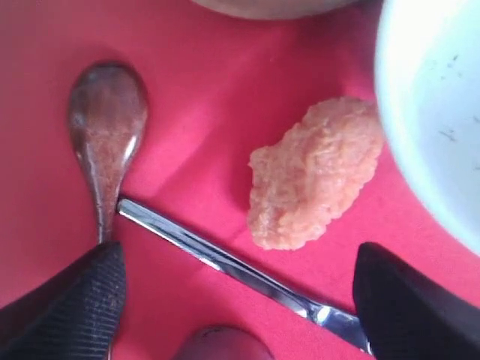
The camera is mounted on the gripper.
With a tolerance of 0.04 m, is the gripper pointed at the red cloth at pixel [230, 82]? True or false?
false
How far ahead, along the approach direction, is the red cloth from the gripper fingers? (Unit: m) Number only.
0.065
